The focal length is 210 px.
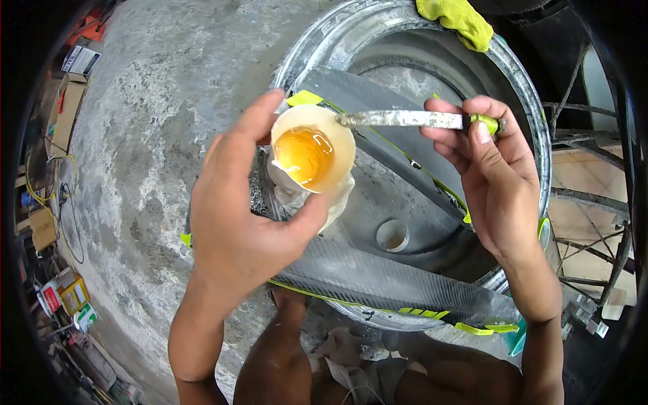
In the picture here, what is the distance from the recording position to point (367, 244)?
0.499 meters

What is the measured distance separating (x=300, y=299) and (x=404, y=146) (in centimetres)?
38.8

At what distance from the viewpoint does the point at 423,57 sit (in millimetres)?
398

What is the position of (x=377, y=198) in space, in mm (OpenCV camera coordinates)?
(115, -34, 508)

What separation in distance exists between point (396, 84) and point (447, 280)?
0.468 meters

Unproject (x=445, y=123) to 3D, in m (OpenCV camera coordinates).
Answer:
(0.089, -0.070, 0.134)

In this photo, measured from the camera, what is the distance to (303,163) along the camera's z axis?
0.191 metres

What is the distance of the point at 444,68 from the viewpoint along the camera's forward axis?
1.334 feet

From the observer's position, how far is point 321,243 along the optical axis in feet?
0.788

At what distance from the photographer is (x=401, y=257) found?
0.517m

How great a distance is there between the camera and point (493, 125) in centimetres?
11.6

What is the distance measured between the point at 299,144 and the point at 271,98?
7.7 centimetres

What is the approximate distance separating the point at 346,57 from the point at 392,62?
27.8cm

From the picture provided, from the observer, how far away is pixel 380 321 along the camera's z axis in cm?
30.2

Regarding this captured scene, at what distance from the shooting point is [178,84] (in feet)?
1.215

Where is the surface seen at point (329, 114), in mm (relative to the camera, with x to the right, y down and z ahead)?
(-2, -77, 150)
